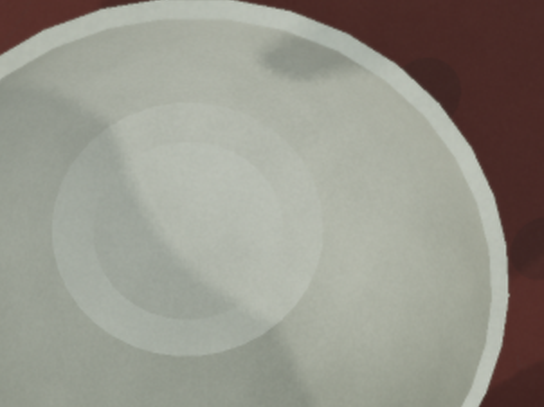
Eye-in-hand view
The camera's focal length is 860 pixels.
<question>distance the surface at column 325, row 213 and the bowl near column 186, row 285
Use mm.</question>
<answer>Roughly 36 mm</answer>
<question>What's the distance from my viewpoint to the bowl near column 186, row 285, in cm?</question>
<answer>Roughly 19.4 cm</answer>
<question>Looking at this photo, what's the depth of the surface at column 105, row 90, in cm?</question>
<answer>Roughly 17.0 cm</answer>
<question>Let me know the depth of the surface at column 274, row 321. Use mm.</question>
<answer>Roughly 199 mm</answer>
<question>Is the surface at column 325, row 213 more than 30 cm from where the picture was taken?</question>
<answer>Nope</answer>
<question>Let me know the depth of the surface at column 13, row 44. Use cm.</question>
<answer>Roughly 17.6 cm</answer>
